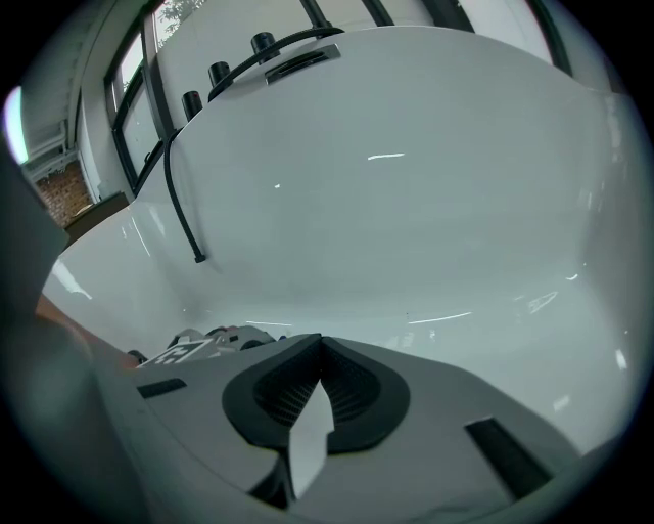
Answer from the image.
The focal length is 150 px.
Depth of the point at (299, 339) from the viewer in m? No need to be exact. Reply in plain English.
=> About 0.09 meters.
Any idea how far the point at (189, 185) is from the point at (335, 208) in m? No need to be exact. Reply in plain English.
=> Just about 0.31 meters.
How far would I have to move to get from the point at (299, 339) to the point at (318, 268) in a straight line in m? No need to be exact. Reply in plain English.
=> approx 0.16 meters
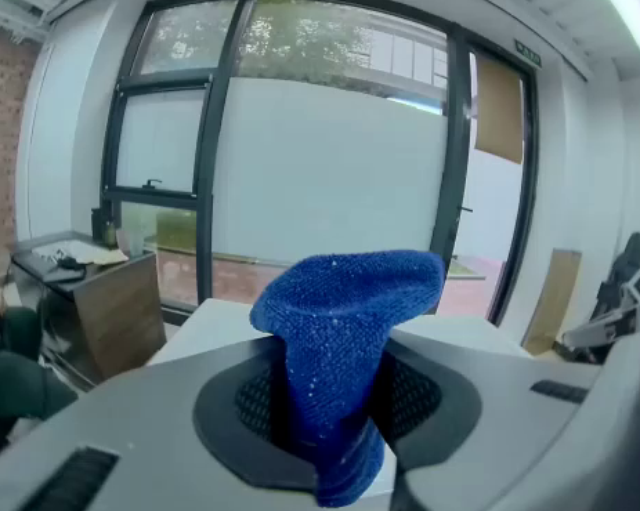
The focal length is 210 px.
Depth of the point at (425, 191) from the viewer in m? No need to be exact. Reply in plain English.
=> About 1.28 meters.
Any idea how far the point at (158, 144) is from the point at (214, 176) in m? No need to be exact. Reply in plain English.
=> Just about 0.52 meters.
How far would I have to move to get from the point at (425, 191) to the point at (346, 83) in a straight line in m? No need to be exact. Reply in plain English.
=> approx 0.90 meters
